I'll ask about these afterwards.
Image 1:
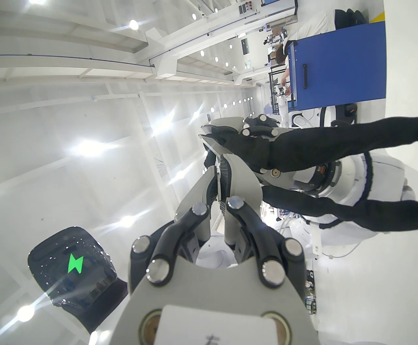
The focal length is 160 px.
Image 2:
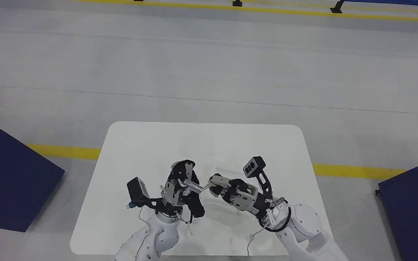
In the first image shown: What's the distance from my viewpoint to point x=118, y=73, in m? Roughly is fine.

4.5 meters

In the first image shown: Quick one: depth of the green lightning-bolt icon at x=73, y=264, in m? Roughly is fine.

0.4 meters

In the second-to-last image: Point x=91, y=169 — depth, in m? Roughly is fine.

4.3 meters

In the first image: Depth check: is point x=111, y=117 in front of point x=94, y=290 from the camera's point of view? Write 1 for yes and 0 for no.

0

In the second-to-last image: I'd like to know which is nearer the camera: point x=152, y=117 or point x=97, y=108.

point x=97, y=108

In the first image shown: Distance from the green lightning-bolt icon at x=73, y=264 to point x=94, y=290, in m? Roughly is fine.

0.1 meters

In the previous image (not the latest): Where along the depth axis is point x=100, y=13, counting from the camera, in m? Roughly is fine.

3.7 meters

